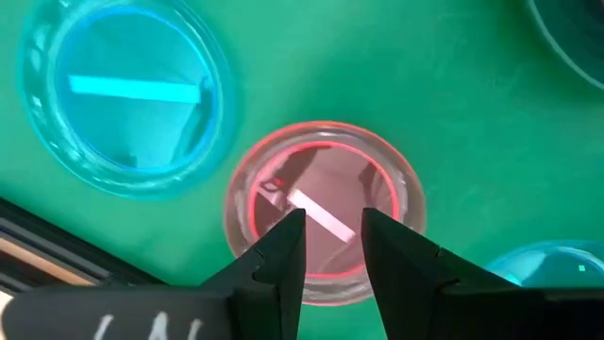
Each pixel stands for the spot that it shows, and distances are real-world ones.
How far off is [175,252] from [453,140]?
10.00 inches

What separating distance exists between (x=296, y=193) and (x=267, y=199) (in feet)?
0.082

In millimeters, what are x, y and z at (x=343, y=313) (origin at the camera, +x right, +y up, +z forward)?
(37, -130, 282)

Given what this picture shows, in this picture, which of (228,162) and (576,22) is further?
(228,162)

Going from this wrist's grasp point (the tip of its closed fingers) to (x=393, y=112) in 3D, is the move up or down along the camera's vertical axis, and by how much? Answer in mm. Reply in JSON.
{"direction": "up", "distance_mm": 64}

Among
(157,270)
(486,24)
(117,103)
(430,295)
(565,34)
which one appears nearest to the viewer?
(430,295)

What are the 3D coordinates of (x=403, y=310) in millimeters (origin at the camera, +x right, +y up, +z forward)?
(24, -33, 73)

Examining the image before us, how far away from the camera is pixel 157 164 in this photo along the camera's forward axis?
0.826ft

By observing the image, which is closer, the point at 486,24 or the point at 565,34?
the point at 565,34

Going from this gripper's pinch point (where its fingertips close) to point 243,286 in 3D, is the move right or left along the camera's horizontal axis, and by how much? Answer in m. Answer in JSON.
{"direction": "left", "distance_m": 0.022}

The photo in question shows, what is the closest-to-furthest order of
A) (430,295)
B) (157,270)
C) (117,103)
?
(430,295), (117,103), (157,270)

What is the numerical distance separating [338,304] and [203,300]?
0.267m

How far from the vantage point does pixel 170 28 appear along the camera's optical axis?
22.2 centimetres

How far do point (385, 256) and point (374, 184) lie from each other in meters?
0.167

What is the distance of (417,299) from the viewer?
6.5 centimetres

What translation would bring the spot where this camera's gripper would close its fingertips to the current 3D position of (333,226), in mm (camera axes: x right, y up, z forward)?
(14, -26, 149)

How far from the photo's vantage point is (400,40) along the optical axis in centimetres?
21.7

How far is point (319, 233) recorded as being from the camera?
261 mm

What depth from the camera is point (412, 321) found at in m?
0.068

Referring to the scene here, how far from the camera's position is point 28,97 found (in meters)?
0.240

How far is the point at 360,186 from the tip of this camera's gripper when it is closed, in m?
0.142

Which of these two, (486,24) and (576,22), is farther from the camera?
(486,24)

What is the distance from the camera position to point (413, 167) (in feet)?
0.794

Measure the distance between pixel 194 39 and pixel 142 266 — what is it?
0.207 meters

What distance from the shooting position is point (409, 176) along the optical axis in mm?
243

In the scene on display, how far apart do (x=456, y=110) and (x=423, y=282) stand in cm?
20.1

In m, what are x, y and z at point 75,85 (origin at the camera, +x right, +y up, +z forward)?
(-0.180, 0.068, 0.236)
